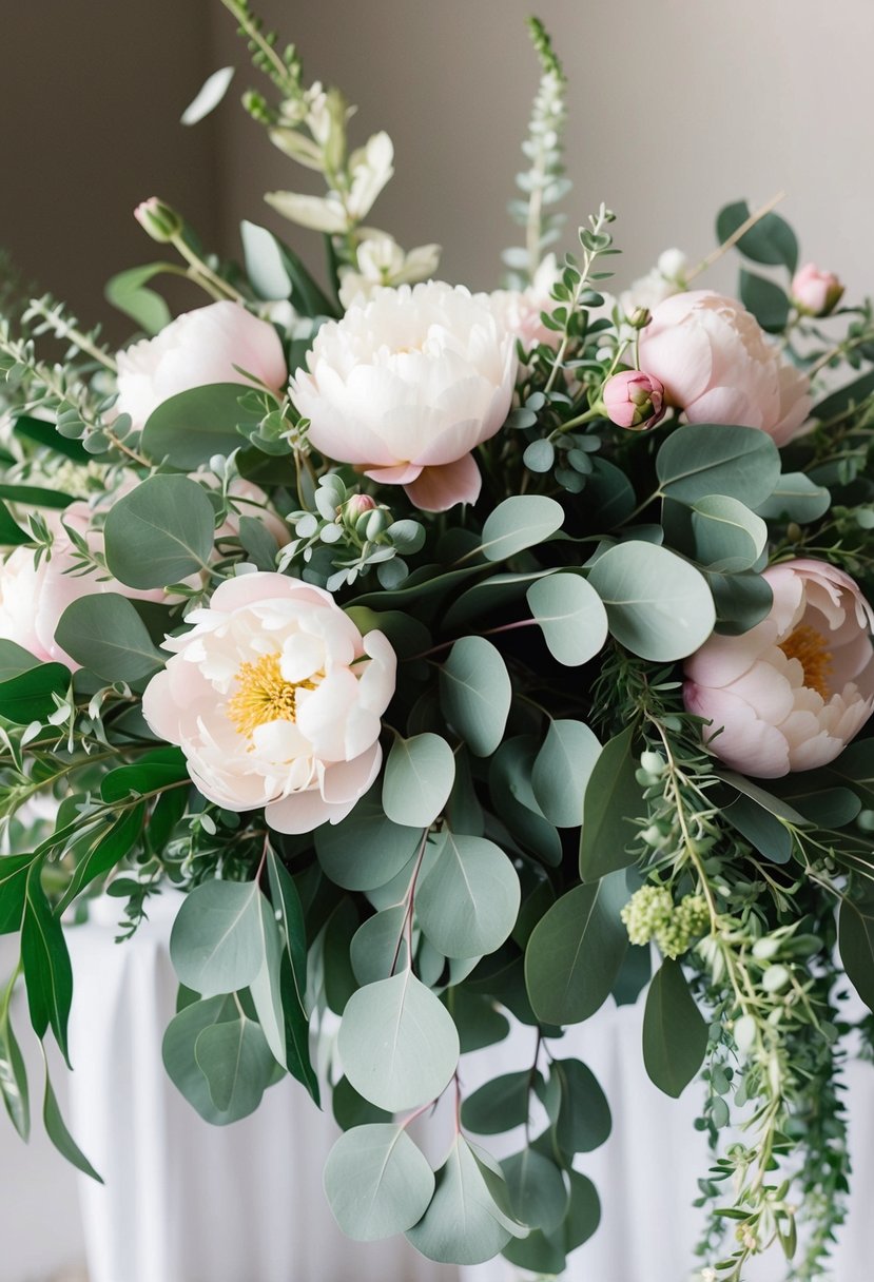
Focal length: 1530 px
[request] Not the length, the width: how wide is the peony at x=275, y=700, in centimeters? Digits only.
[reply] 12.0
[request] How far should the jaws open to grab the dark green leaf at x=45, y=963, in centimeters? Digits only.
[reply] 2.1
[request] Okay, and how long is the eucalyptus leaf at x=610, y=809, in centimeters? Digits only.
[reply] 7.1
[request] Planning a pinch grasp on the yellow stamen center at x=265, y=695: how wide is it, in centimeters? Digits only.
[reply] 3.4
